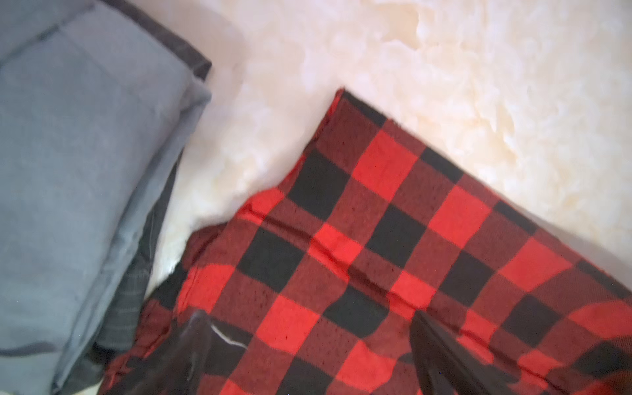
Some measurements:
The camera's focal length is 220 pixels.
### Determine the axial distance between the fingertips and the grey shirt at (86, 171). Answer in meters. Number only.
0.034

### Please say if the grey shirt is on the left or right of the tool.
left

